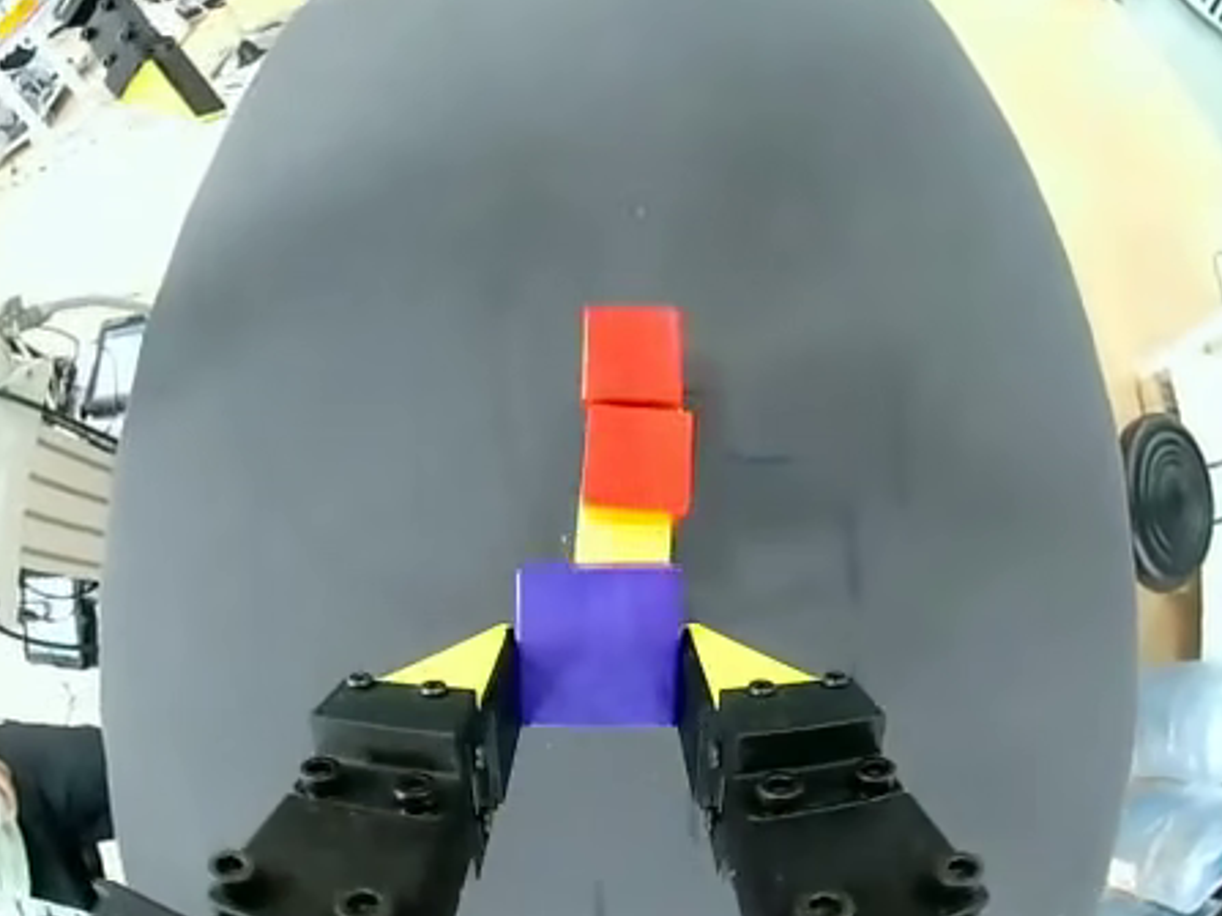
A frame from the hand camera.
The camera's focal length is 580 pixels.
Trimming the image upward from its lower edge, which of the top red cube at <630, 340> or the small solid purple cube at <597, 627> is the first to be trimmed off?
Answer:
The small solid purple cube
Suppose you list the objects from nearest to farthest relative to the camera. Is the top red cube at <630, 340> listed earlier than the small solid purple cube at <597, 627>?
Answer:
No
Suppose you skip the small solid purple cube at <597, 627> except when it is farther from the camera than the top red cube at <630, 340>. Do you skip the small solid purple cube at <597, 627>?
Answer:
Yes
